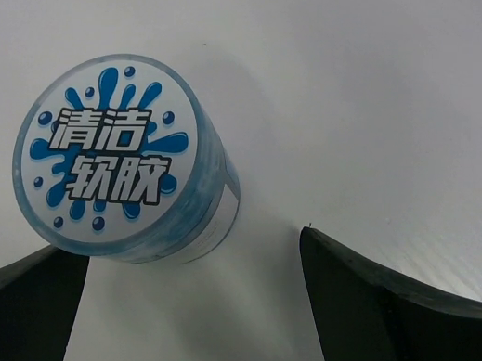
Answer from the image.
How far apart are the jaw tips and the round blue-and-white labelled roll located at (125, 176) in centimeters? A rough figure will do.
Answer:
Around 6 cm.
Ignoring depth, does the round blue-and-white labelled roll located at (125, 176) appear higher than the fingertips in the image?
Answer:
Yes.
